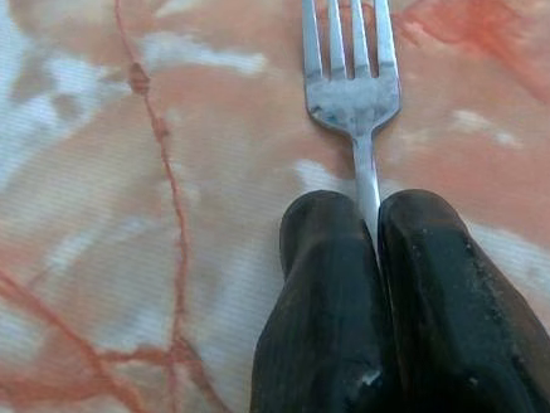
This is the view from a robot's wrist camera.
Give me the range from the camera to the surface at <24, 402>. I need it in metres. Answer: Roughly 0.097 metres from the viewpoint.
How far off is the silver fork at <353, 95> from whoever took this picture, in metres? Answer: 0.127 metres from the camera.
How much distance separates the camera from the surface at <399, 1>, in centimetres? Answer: Estimated at 14.6 centimetres.
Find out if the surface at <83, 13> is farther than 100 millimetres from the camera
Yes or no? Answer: yes
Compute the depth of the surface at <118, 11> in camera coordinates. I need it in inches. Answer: It's roughly 6.4 inches from the lens.
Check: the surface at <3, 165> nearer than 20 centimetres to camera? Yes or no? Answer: yes
